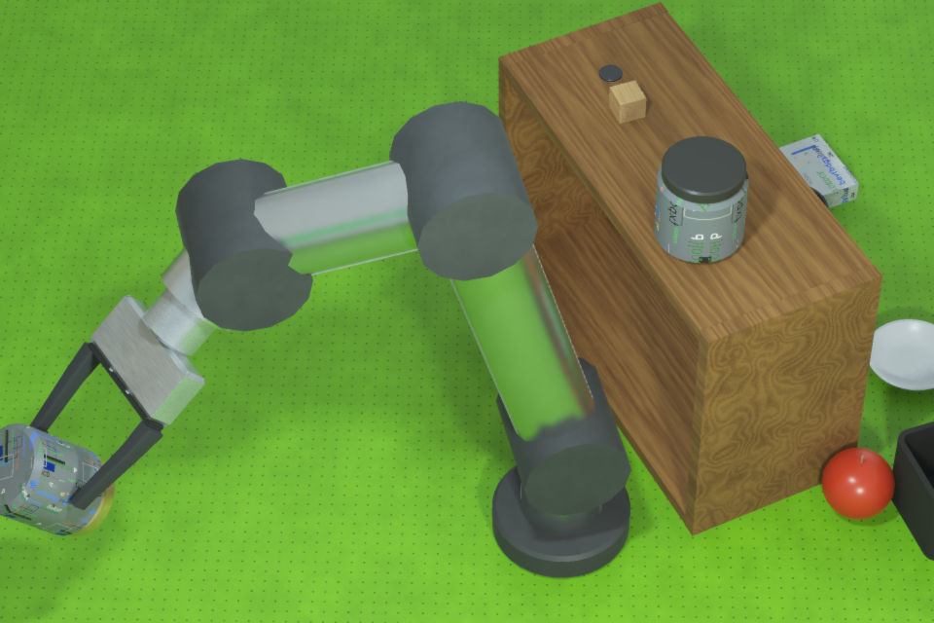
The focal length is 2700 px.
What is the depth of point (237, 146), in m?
3.164
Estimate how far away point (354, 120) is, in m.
3.191
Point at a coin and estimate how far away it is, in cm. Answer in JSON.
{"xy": [610, 73], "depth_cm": 279.9}
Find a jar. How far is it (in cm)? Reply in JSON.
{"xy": [48, 482], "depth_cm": 248.2}
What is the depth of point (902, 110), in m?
3.192
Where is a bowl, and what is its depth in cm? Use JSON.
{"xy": [905, 354], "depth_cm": 292.9}
